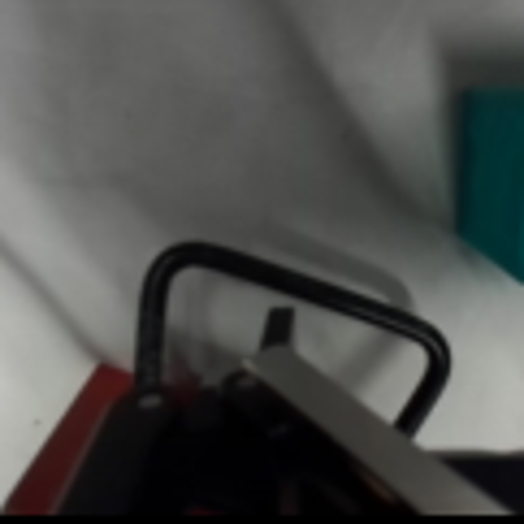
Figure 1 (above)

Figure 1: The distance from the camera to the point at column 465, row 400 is 8.2 in.
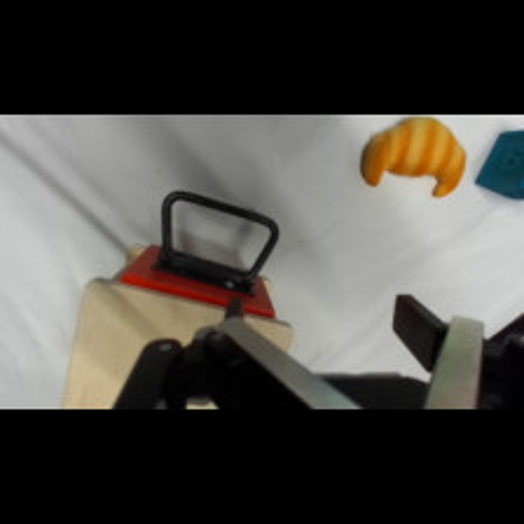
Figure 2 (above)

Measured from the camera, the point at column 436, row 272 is 13.7 in away.
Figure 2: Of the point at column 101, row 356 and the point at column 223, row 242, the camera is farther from the point at column 223, row 242.
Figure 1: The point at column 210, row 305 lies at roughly 7.8 in from the camera.
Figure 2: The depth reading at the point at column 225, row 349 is 4.0 in.
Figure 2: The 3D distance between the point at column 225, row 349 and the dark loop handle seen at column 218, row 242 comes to 8.2 in.
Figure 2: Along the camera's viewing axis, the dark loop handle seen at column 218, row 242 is 11.8 in out.
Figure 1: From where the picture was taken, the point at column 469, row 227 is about 6.9 in away.
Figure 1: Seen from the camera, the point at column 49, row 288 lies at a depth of 7.8 in.
